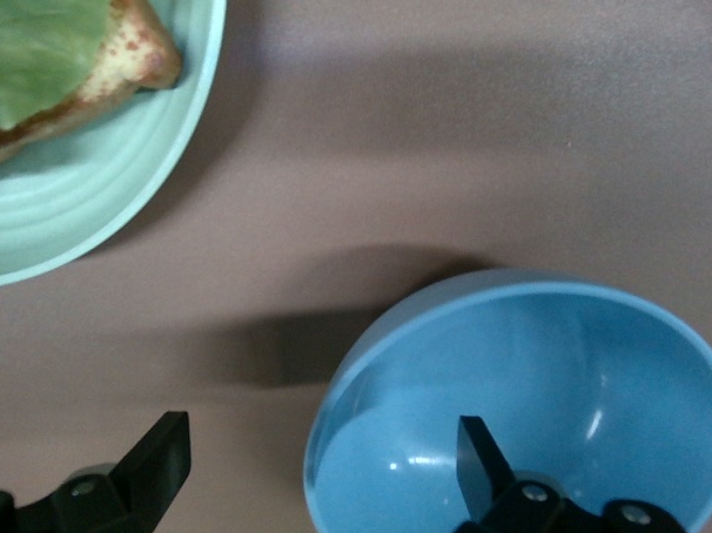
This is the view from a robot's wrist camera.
distance from camera to the spot at pixel (11,19)?
113 mm
If you measured from the camera, how much farther would the spot at pixel (682,277) be than the spot at pixel (643,342)?
28 mm
Which of the two, the spot at pixel (583,181) or the spot at pixel (187,13), is further from the camera?
the spot at pixel (583,181)
For this image, determine the depth of the spot at pixel (658,456).
162 mm
how far is it the spot at pixel (131,12) to the spot at pixel (658,456)
220 mm
Can you measure the spot at pixel (583,181) to the spot at pixel (643,342)?
60 mm
Find the depth of the spot at pixel (131,12).
120 mm
